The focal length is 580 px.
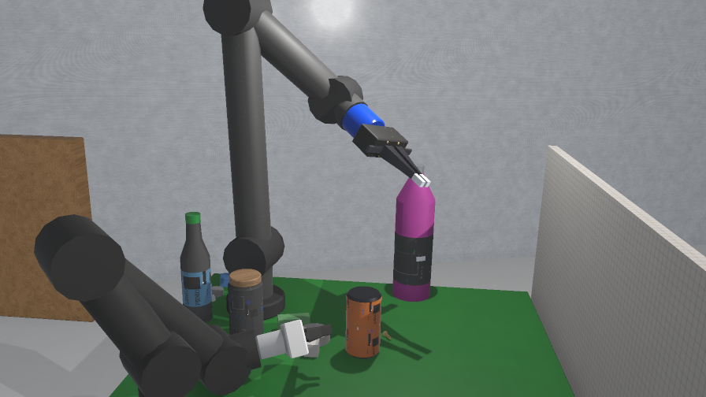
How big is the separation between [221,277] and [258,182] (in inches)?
12.84

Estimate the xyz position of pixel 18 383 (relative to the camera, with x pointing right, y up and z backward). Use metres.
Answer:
(-1.436, -0.793, -2.507)

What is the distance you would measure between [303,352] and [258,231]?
327 mm

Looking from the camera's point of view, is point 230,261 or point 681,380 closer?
point 681,380

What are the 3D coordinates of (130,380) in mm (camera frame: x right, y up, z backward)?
(-387, -315, -1015)

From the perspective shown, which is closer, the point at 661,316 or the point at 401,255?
the point at 661,316

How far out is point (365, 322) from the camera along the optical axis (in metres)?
1.07

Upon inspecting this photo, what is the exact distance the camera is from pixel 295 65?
1179 mm

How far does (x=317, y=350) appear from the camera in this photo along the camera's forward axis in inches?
43.12

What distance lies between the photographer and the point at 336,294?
1.37 metres

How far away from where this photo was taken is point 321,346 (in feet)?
3.73

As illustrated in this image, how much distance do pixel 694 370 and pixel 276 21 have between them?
2.971ft

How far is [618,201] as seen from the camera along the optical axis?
86.8cm

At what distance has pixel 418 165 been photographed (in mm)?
1298

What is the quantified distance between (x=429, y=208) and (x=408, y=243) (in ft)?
0.30

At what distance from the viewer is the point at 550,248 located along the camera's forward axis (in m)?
1.25

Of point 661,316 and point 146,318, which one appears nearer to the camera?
point 661,316
